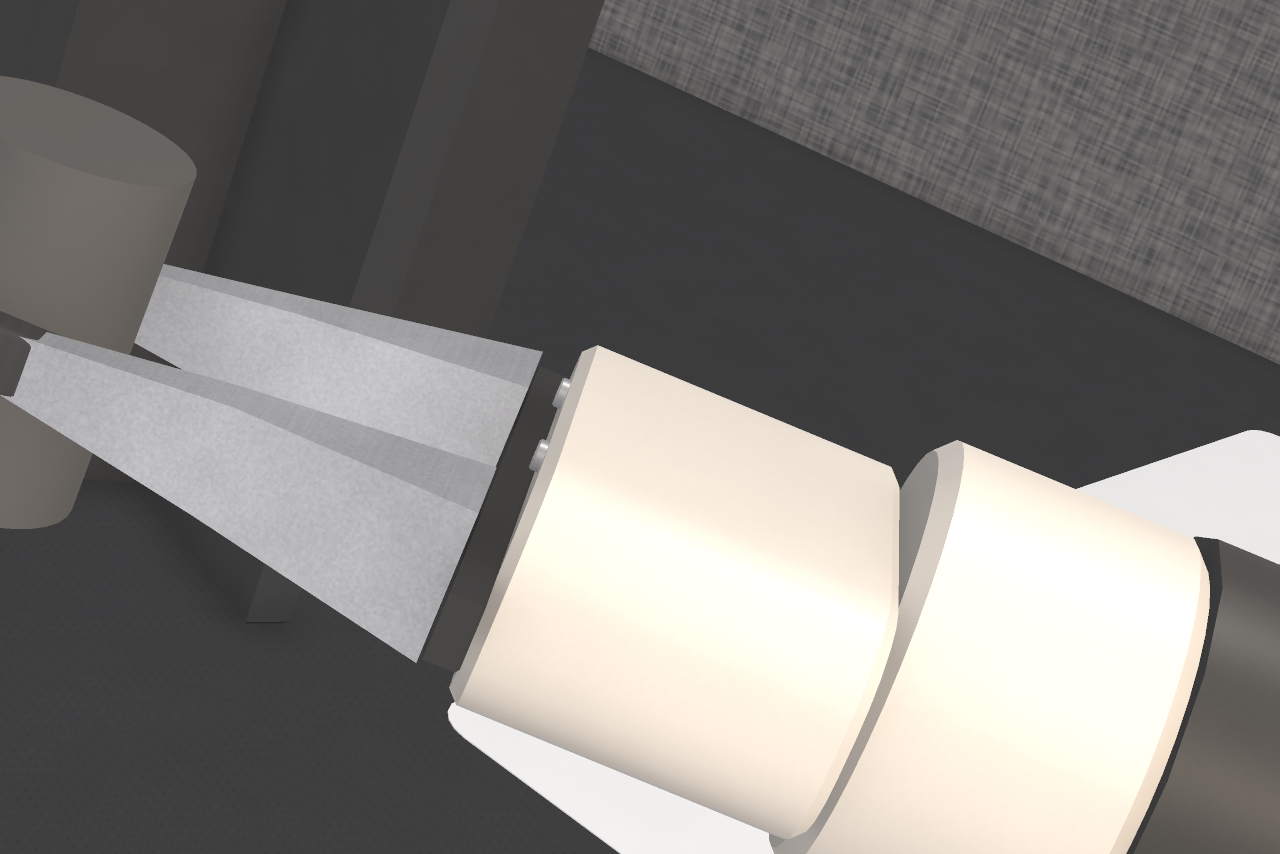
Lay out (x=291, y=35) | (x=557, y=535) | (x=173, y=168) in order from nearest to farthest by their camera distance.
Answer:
(x=557, y=535), (x=173, y=168), (x=291, y=35)

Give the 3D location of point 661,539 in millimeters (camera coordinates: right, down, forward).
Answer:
(3, 16, 477)

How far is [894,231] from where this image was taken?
354.8cm

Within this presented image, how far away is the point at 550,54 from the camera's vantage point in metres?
2.450

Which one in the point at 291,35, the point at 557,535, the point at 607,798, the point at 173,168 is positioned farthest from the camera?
the point at 291,35

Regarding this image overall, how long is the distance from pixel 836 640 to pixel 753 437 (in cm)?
6.4

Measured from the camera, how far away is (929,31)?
361.4 centimetres

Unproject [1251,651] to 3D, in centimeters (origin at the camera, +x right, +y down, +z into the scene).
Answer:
(9.2, 3.4, 49.3)

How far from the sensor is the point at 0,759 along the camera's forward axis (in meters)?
2.078

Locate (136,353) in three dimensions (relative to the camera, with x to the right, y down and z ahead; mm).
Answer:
(-369, -54, 2399)

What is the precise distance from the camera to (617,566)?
473 millimetres

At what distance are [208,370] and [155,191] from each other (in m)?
0.050

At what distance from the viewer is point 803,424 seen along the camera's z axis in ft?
9.815

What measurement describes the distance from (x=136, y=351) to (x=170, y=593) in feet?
0.617

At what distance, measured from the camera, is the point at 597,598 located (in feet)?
1.548

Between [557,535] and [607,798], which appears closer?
[557,535]

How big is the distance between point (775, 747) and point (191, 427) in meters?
0.098

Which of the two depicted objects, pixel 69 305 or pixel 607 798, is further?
pixel 607 798

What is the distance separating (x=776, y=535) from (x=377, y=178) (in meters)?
1.731

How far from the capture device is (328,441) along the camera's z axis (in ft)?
1.581

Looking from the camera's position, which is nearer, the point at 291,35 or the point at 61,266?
the point at 61,266

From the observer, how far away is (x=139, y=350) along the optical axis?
2.399 meters

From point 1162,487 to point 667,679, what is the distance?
1.493 ft
